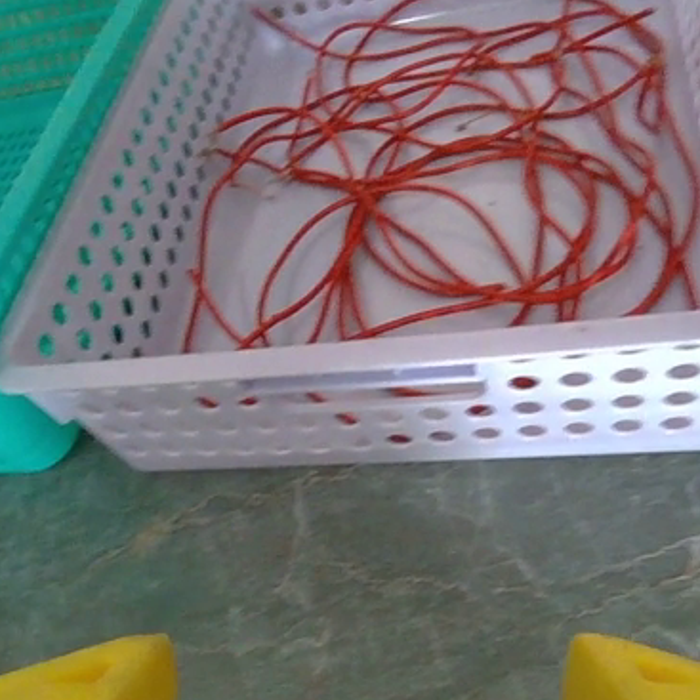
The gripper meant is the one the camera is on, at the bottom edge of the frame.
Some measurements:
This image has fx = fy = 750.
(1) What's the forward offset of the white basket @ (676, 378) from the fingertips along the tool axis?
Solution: 12.0 centimeters.
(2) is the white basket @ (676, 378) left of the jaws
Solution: No.
